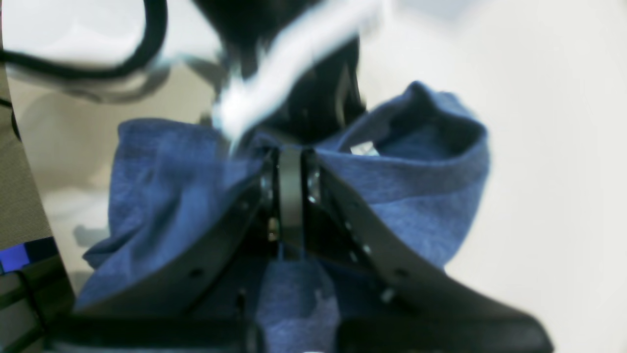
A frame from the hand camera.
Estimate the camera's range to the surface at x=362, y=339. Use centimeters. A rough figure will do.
4 centimeters
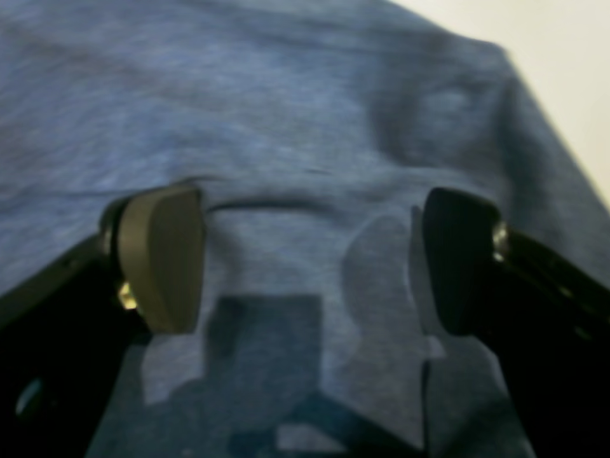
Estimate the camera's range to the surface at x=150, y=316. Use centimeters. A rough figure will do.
8 centimeters
